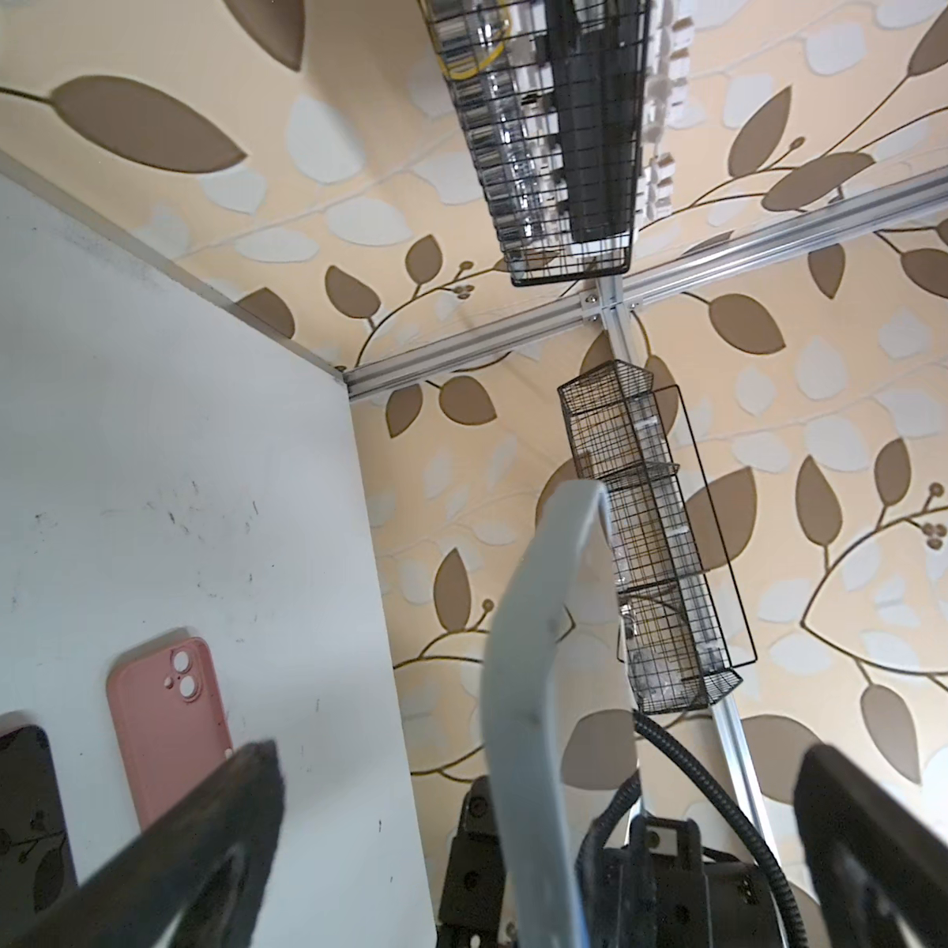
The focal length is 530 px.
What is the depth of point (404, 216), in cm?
54.6
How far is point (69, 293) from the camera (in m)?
0.39
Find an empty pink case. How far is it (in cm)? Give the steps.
Position in the image: (169, 730)
Endpoints: (116, 740), (225, 712)
Apparent size = sqrt((225 - 116)^2 + (740 - 712)^2) = 113 px
Physical size ≈ 7.7 cm
Depth = focal length * physical size / apparent size = 530 * 7.7 / 113 = 36.1 cm
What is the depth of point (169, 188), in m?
0.45
